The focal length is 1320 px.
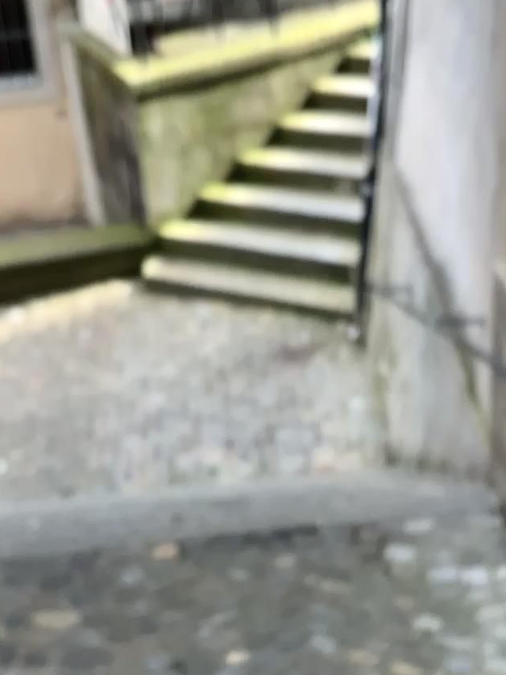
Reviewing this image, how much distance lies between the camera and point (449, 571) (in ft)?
12.5

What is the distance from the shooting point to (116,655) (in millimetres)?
3569

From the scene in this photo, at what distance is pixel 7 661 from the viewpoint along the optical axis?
3.58 metres

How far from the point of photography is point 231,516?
13.6ft

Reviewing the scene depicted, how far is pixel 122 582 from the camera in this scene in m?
3.88
